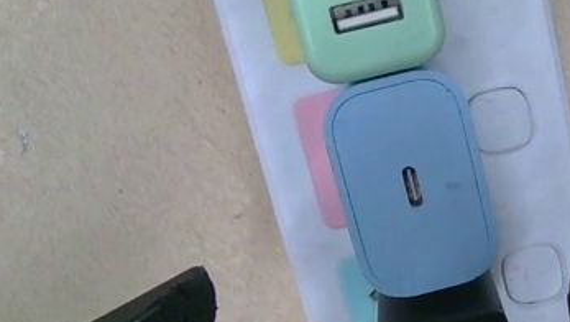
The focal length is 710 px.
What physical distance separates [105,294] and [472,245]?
13.0 centimetres

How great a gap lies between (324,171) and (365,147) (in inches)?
1.78

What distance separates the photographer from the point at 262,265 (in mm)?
216

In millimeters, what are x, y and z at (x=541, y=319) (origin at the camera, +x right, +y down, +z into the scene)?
(67, 42, 177)

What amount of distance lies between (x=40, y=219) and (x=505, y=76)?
0.14 metres

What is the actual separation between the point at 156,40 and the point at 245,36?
0.04m

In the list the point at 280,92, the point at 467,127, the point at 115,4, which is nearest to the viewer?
the point at 467,127

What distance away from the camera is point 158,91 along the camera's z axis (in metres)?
0.21

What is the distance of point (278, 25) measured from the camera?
0.17 meters

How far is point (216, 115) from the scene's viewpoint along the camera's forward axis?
208mm

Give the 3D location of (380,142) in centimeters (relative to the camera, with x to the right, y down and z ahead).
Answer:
(1.8, -0.3, 12.9)

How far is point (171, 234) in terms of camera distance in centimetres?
21.7

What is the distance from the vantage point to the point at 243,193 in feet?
0.69

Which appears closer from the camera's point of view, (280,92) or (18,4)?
(280,92)

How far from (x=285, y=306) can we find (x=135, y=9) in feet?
0.31

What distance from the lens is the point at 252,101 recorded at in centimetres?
17.5

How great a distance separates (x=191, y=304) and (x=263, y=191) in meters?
0.09

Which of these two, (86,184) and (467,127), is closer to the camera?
(467,127)

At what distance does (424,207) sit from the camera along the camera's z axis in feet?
0.42

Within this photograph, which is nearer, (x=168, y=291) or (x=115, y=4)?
(x=168, y=291)

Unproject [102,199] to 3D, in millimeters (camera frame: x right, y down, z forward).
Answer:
(-50, 11, 218)

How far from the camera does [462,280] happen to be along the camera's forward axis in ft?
0.43

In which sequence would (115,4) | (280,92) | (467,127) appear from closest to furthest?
1. (467,127)
2. (280,92)
3. (115,4)
